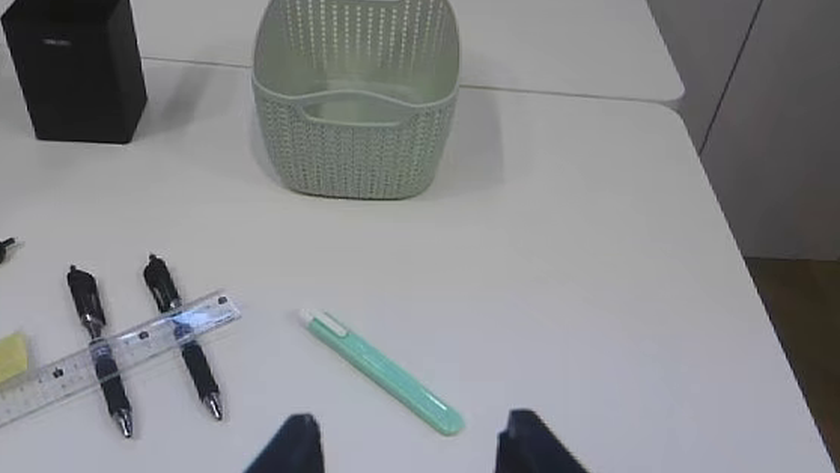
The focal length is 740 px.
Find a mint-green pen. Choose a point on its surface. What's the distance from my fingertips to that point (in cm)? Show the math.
Where the fingertips would meet: at (406, 433), depth ≈ 12.1 cm
Mint-green pen: at (383, 372), depth ≈ 44.3 cm
Ahead = object depth - fingertip depth = 44.3 - 12.1 = 32.2 cm
Right of the fingertips ≈ -1.7 cm
Down from the fingertips ≈ 3.1 cm
Total distance = sqrt(ahead^2 + right^2 + down^2) = sqrt(32.2^2 + (-1.7)^2 + 3.1^2) = 32.4 cm
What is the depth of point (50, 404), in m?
0.420
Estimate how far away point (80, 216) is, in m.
0.543
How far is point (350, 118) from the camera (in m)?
0.643
